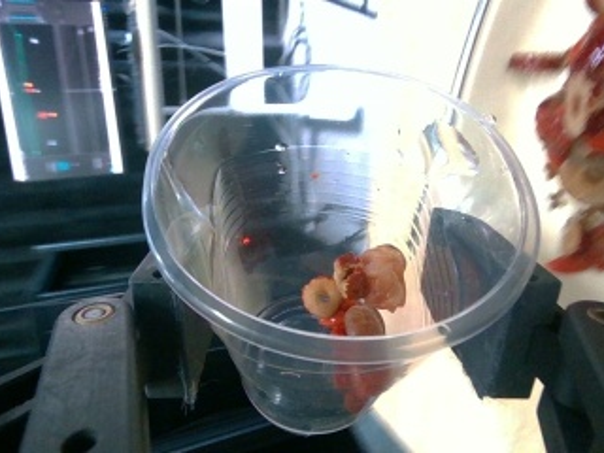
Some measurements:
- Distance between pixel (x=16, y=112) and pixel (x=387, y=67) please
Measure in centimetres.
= 160.7
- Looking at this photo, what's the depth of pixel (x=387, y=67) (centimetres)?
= 40.0
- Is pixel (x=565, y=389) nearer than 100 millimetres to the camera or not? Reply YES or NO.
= YES
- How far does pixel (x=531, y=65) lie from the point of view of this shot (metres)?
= 0.146
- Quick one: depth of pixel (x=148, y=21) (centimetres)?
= 126.0
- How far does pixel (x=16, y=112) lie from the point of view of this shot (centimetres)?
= 148.5
